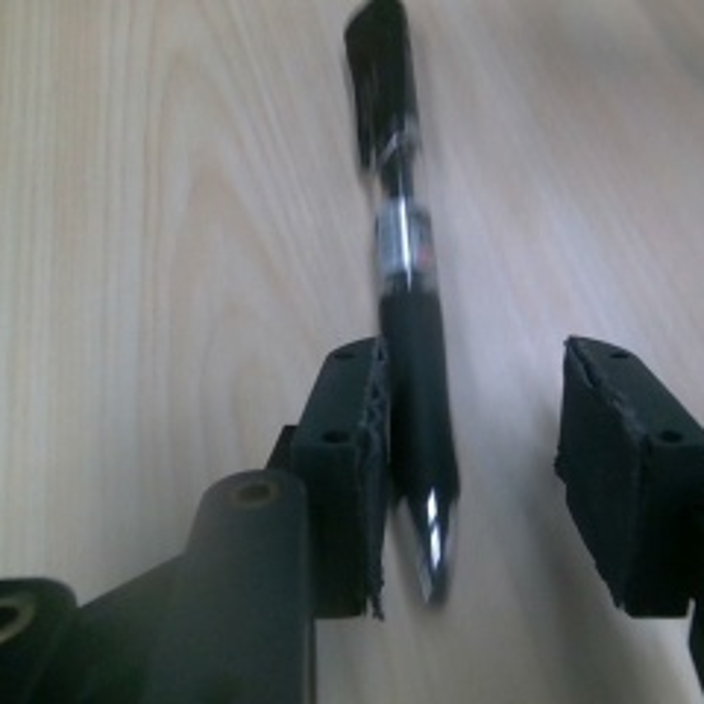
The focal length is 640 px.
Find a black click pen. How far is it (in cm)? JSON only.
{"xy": [376, 33], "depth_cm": 15.6}
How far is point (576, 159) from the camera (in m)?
0.145
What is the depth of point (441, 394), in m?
0.117
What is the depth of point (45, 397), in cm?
12.7
